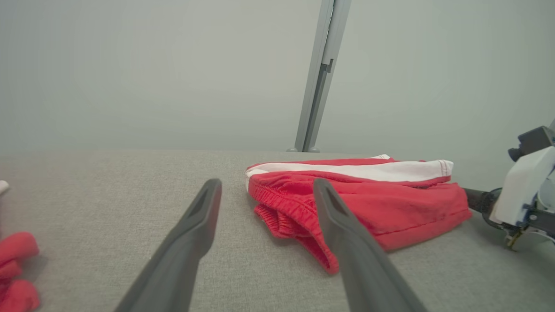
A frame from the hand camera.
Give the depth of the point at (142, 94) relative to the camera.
568 mm.
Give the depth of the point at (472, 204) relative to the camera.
269 mm.
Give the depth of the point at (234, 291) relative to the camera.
164 mm.
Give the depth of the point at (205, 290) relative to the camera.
162 mm.
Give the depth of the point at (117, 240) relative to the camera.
188 mm.
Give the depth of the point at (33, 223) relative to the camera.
192 mm.
